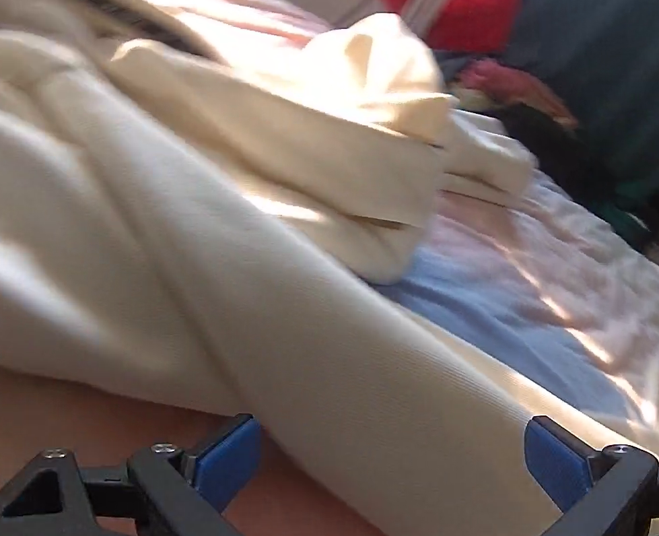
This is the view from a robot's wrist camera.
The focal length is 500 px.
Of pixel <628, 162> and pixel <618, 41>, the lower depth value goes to pixel <618, 41>.
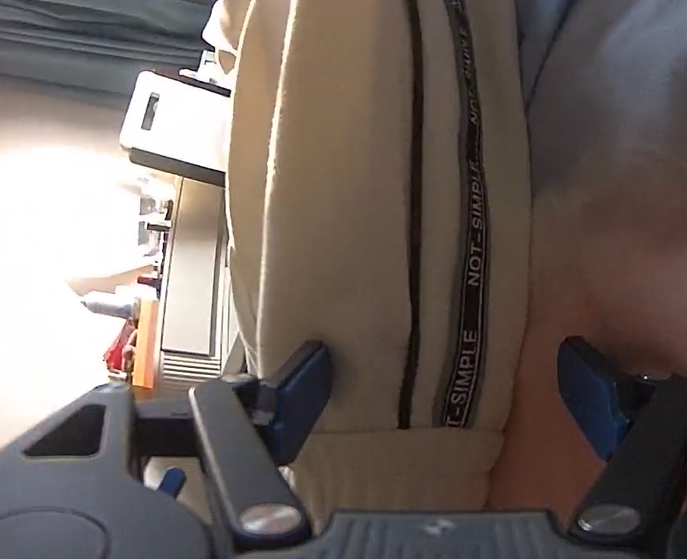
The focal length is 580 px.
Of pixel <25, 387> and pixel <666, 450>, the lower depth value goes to pixel <666, 450>.
